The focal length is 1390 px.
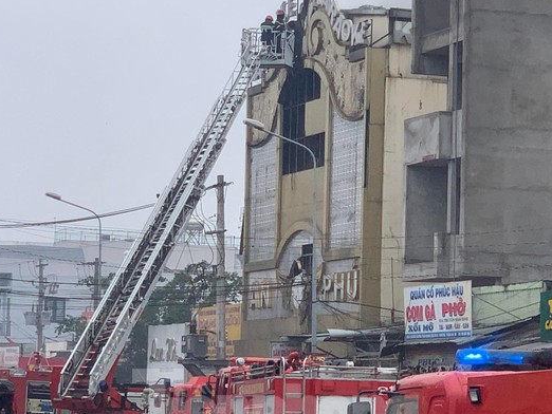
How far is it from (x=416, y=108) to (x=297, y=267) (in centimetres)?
775

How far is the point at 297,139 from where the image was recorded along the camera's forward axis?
51.6 meters

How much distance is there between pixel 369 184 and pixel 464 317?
493 inches

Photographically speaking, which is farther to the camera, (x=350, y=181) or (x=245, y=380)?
(x=350, y=181)

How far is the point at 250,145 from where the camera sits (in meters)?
54.7

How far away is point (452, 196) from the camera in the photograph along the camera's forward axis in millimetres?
40716

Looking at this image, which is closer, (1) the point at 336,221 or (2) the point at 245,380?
(2) the point at 245,380

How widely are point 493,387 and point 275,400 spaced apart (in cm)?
773

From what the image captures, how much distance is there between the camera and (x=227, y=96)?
151 ft

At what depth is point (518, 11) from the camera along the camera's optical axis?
139 feet

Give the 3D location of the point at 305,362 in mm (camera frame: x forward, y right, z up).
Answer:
(16857, 352, -1887)

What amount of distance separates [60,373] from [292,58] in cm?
1787

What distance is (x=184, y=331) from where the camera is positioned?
60.1 meters

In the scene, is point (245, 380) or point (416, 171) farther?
point (416, 171)

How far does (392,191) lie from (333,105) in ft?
13.5

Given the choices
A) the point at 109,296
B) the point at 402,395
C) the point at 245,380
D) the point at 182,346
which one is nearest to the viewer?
the point at 402,395

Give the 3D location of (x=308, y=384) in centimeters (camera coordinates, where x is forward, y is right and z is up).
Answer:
(1634, 38, -209)

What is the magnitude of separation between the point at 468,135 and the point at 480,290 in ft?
21.6

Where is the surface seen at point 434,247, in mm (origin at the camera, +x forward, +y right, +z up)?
(41289, 4688, -1207)

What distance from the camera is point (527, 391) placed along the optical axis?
28.6ft

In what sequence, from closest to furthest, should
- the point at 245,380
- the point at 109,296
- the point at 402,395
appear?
the point at 402,395, the point at 245,380, the point at 109,296

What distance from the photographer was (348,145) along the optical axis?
47.5 m

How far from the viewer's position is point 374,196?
152ft
